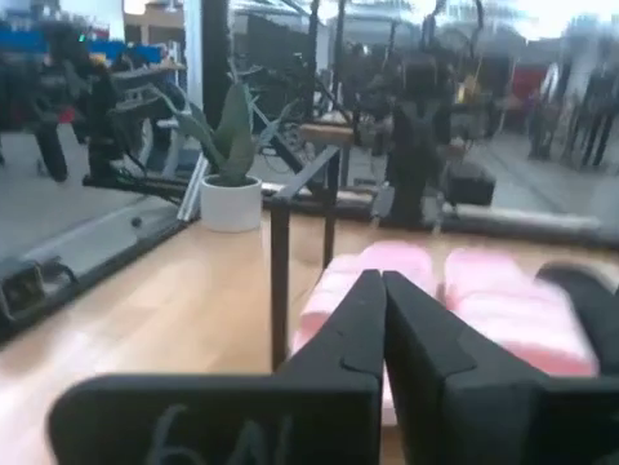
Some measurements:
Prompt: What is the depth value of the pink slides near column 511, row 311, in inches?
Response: 11.0in

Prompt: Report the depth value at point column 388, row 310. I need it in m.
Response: 0.084m

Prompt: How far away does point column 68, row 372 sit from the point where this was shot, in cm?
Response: 35.5cm

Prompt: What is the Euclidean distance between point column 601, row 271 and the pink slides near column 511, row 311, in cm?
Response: 42.5cm

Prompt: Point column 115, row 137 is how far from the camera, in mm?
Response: 811mm

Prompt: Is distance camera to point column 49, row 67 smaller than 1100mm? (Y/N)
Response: Y

